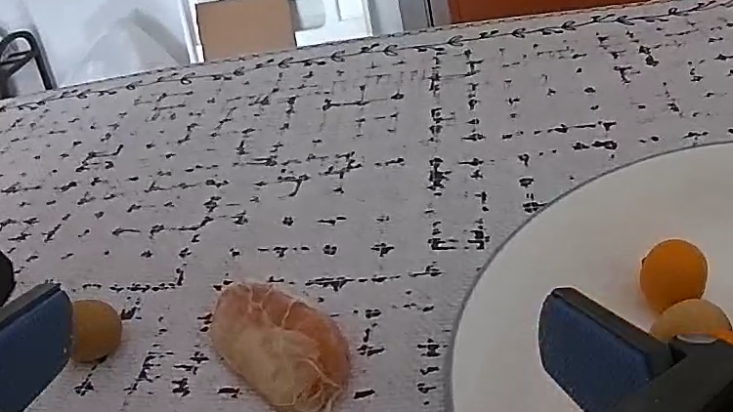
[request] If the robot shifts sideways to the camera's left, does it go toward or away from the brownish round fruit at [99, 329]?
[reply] toward
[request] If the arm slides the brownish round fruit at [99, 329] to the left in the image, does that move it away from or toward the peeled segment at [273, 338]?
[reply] away from
